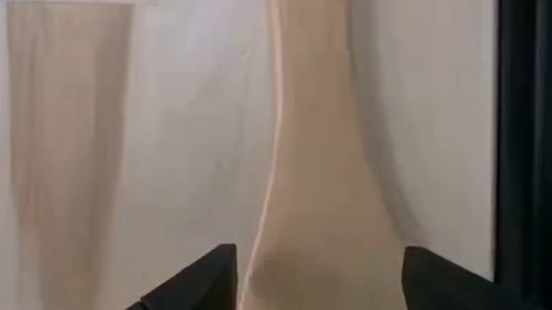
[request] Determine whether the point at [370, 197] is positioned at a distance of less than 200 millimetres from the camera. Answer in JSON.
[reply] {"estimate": true}
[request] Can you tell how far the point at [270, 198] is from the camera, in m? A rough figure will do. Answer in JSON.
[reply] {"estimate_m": 0.13}
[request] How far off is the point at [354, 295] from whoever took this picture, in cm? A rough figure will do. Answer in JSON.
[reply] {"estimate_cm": 13}
